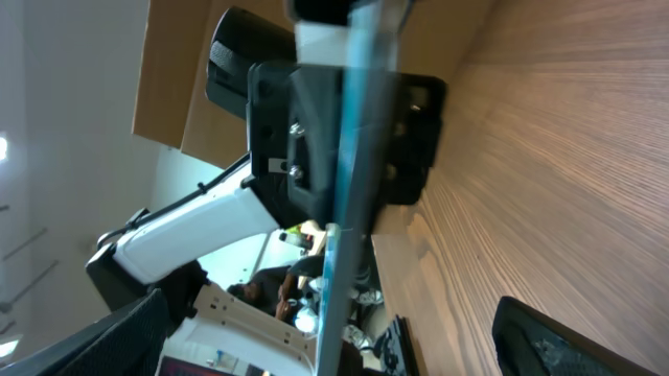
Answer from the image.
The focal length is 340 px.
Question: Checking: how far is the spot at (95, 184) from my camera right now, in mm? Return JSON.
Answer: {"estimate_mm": 2731}

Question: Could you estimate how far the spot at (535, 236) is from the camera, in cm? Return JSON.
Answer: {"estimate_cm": 39.5}

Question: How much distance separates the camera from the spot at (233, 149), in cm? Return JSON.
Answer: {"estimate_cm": 93.7}

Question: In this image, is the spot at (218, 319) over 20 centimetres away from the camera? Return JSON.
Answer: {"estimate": true}

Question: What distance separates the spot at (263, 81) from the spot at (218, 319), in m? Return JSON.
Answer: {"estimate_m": 0.330}

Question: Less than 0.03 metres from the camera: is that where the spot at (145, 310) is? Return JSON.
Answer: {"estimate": false}

